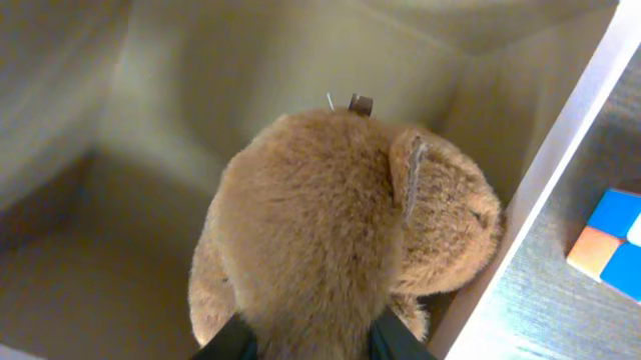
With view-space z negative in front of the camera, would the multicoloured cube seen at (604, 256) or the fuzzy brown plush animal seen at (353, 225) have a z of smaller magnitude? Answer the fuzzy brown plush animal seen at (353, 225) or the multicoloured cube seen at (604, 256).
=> the fuzzy brown plush animal
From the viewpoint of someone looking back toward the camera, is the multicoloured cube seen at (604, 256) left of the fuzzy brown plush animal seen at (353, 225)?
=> yes
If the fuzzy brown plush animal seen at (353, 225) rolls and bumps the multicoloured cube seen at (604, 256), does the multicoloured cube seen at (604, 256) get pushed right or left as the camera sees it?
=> right
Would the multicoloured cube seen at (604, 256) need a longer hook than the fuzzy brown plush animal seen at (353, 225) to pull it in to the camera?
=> yes
